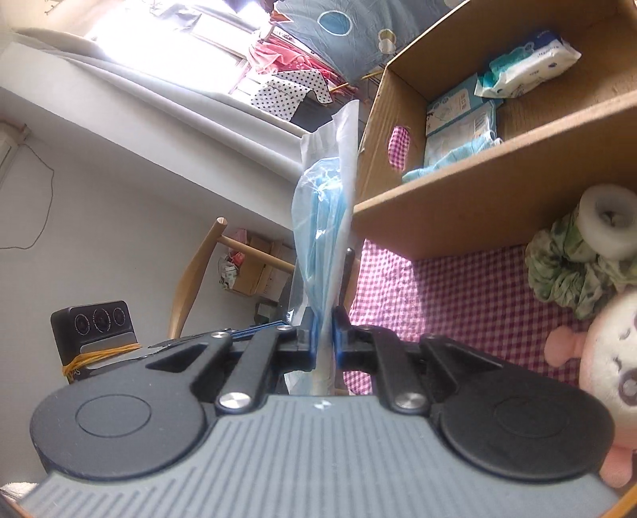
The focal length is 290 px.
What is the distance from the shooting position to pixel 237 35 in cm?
207.1

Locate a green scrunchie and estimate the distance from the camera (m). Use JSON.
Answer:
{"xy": [565, 271], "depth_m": 0.153}

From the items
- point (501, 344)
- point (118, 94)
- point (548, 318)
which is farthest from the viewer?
point (118, 94)

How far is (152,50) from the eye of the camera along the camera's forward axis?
1595 mm

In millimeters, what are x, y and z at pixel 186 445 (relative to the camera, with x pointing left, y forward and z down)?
(25, 42, 37)

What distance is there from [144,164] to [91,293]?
843 millimetres

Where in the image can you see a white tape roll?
(608, 219)

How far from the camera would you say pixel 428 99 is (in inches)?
16.80

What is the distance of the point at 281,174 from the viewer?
1273 millimetres

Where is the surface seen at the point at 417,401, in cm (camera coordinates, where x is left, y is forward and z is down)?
(-2.0, 5.5, 3.4)

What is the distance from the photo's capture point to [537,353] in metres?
0.18

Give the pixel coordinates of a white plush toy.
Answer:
(612, 367)

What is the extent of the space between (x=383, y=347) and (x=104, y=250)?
180.7cm

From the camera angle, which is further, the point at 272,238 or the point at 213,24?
the point at 213,24

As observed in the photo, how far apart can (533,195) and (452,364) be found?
168mm

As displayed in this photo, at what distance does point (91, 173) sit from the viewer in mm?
1335

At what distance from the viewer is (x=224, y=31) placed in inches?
79.85

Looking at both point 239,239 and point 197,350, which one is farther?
point 239,239

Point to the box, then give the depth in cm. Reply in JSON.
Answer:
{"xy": [477, 199], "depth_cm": 20.1}

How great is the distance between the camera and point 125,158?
1.13m

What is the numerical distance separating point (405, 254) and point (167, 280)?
1.55m
